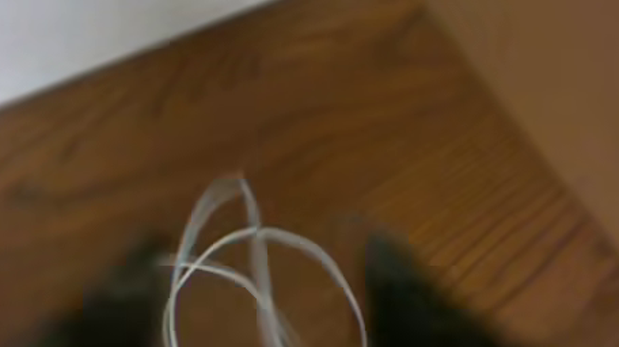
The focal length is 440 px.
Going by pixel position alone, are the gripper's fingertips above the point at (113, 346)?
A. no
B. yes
B

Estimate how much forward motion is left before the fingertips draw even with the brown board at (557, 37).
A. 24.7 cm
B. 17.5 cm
A

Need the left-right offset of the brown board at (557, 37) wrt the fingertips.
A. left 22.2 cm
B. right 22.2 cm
B

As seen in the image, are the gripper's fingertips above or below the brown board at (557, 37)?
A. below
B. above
A

